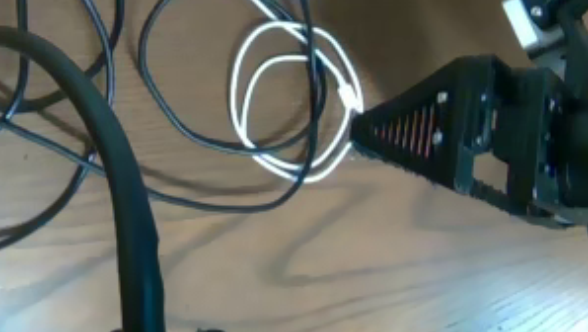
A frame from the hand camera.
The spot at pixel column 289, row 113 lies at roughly 455 millimeters from the camera.
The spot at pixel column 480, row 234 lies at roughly 575 millimeters from the camera.
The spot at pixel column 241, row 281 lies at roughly 433 millimeters from the camera.
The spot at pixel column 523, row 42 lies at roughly 372 millimeters from the camera.
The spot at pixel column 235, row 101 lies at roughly 429 millimeters from the camera.
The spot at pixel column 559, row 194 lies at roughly 347 millimeters from the camera.
